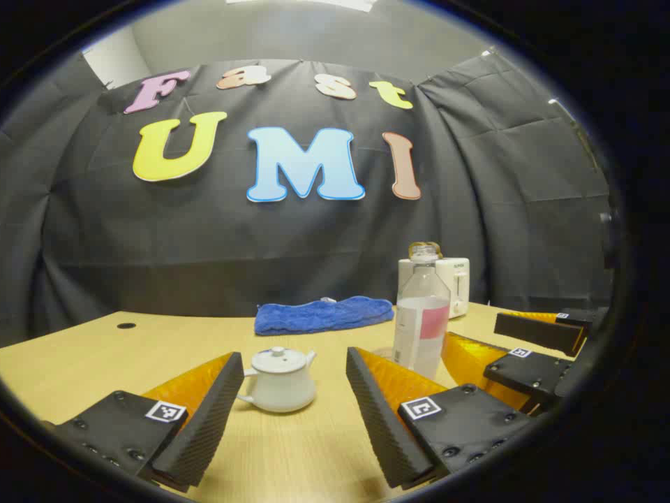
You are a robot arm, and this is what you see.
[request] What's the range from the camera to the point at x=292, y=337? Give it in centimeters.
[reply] 46.2
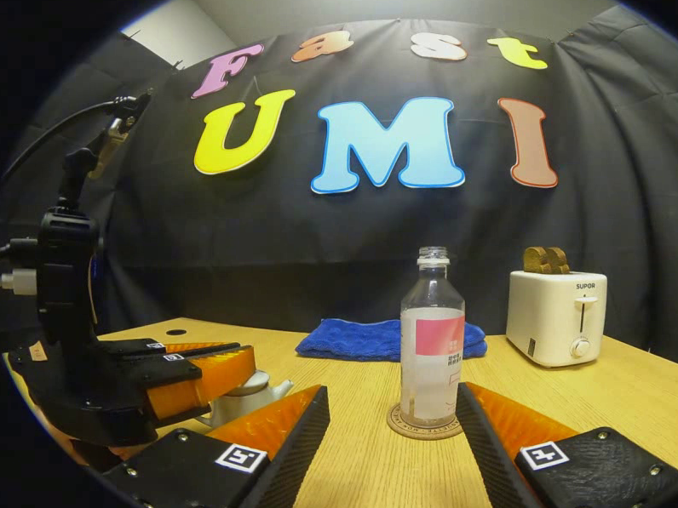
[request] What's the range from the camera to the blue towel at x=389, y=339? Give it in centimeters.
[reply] 49.2
